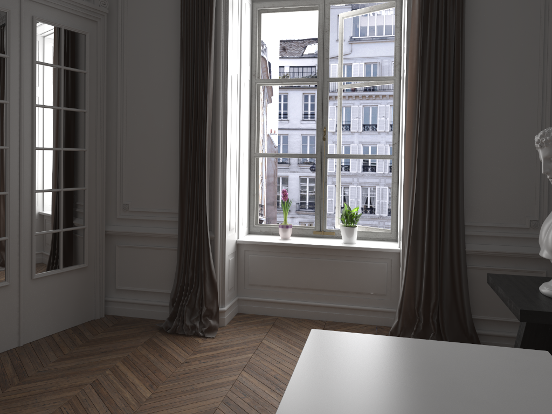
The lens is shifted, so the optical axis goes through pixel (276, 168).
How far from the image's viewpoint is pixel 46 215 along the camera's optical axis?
3796mm

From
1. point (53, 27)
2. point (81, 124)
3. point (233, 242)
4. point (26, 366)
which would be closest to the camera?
point (26, 366)

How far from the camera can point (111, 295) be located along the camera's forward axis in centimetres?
439

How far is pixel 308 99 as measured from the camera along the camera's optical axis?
750 centimetres

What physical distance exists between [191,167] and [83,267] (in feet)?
4.15

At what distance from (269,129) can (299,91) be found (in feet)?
2.47

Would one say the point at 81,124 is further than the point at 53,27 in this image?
Yes

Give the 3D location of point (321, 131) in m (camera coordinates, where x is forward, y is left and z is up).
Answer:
(4.60, -0.43, 0.36)

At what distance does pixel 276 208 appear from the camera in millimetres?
7571

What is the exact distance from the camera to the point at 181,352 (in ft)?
11.7

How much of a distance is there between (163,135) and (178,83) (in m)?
0.47

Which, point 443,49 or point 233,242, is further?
point 233,242

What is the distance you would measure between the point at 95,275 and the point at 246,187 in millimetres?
1575

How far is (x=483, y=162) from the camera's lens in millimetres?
3668

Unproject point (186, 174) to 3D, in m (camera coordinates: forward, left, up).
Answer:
(4.11, 0.77, -0.05)

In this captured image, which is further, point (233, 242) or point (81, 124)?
point (233, 242)

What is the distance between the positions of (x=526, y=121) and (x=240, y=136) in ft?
7.83

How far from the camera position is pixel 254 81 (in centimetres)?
473

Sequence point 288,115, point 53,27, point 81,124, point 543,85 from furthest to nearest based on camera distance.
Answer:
point 288,115, point 81,124, point 53,27, point 543,85

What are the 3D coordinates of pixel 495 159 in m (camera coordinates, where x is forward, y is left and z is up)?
(3.65, -1.68, 0.06)

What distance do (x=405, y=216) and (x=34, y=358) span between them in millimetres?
2919

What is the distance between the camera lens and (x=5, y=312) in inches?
138

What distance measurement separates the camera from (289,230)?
449cm
